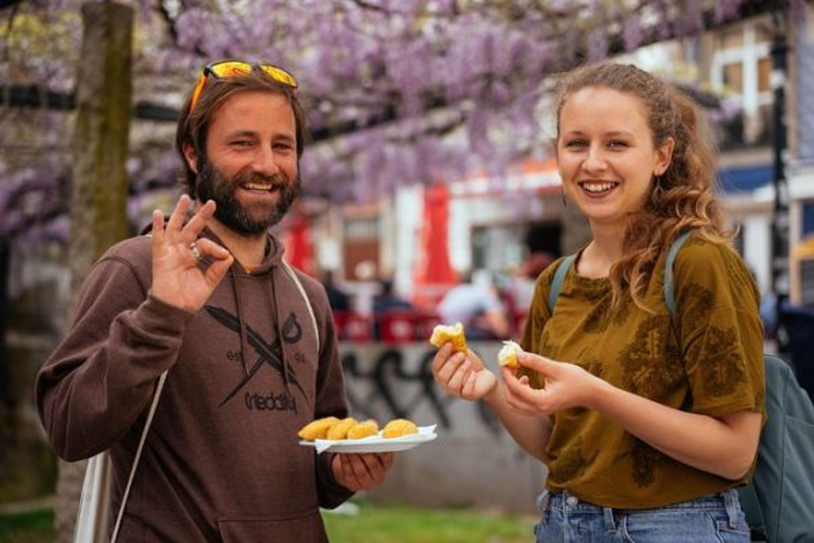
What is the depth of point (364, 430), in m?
2.701
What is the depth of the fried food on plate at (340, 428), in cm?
265.4
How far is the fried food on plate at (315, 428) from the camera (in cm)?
267.2
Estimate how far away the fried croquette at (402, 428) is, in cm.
278.3
